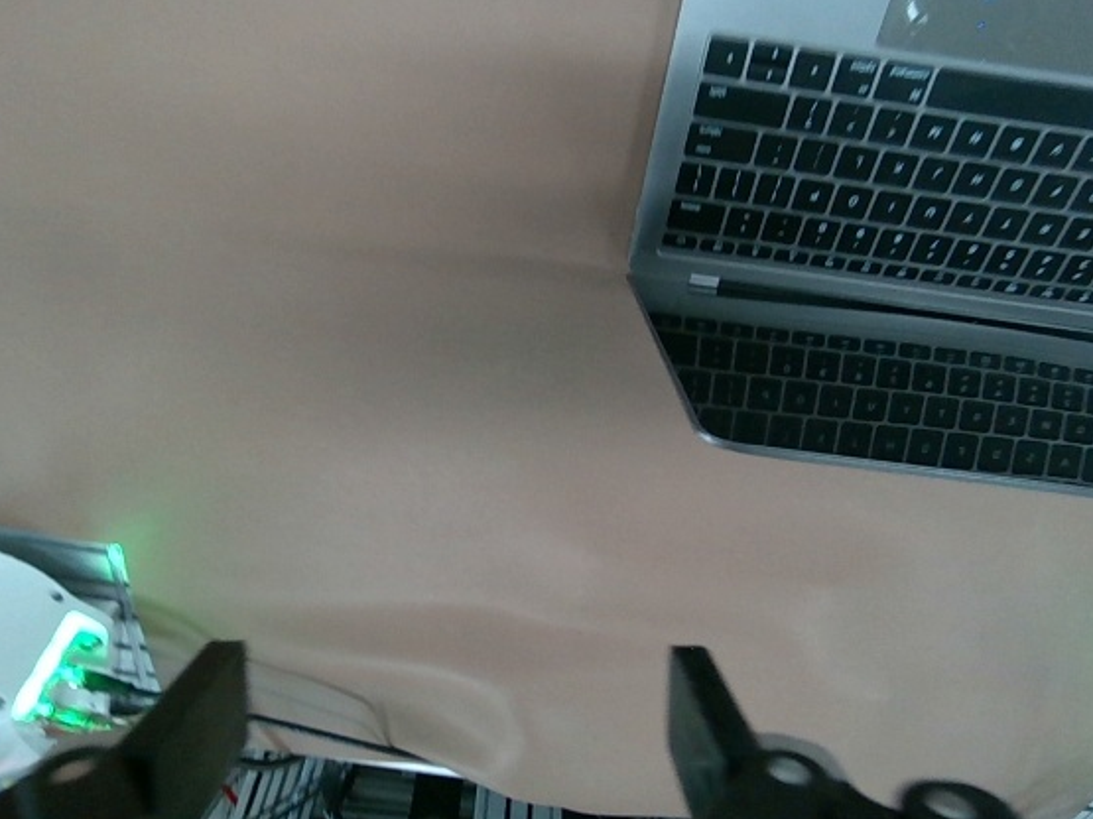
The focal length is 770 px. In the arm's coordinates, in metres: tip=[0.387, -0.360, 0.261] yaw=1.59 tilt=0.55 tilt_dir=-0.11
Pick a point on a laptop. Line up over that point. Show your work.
Laptop: at (881, 252)
Going straight down, the gripper lands at: (522, 184)
Offset right in the picture ≈ 0.179 m
Offset up in the picture ≈ -0.033 m
Picture right, in the arm's axes = (cos(yaw), sin(yaw)) = (cos(1.59), sin(1.59)) = (-0.019, 1.000)
Picture up, in the arm's axes = (-sin(yaw), cos(yaw)) = (-1.000, -0.019)
Move = offset right · picture right + offset up · picture up = 0.179 · (-0.019, 1.000) + (-0.033) · (-1.000, -0.019) = (0.030, 0.180) m
Goal = tip + move = (0.387, -0.360) + (0.030, 0.180) = (0.417, -0.180) m
Length of the move = √(0.030² + 0.180²) = 0.182 m
Lined up to begin with (within 0.02 m)? 0.182 ≥ 0.02, so no
